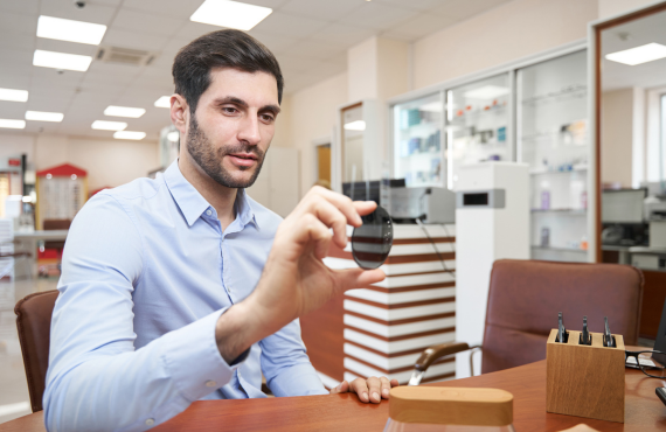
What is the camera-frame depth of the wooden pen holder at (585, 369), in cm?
80.8
